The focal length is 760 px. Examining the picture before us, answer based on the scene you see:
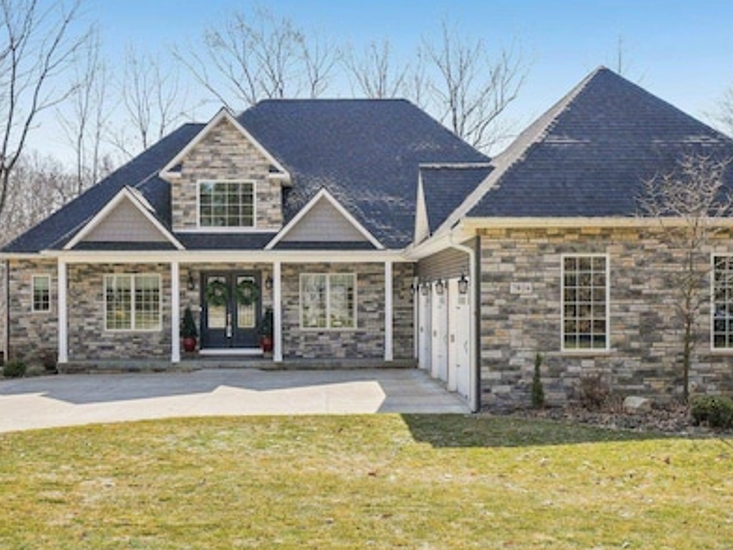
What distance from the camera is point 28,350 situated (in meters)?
19.9

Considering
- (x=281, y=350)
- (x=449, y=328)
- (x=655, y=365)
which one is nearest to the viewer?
(x=655, y=365)

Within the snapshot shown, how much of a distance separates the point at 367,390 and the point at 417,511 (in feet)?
28.4

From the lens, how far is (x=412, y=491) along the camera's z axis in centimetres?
745

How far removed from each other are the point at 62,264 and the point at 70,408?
681cm

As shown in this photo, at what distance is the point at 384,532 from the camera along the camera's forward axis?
6.01 metres

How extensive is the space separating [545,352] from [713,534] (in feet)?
21.6

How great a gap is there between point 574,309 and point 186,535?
865 centimetres

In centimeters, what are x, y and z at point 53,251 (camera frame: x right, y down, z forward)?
(-788, -59, 1891)

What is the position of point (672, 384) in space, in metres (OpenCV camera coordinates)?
(5.10, 1.83, 12.80)

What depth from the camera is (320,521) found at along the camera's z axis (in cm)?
630

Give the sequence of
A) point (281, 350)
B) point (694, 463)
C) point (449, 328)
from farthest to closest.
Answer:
point (281, 350) > point (449, 328) > point (694, 463)

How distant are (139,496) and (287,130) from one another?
18114 millimetres

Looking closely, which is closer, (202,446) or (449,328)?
(202,446)

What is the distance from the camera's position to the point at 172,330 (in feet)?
62.9

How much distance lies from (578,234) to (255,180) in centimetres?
1019

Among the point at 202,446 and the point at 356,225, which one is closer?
the point at 202,446

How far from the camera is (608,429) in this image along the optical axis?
10813mm

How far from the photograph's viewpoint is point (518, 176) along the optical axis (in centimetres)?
1344

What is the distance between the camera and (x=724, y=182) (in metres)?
13.6

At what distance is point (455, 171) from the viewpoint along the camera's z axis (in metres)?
17.9

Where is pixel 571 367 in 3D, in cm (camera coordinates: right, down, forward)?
(340, 155, 1271)
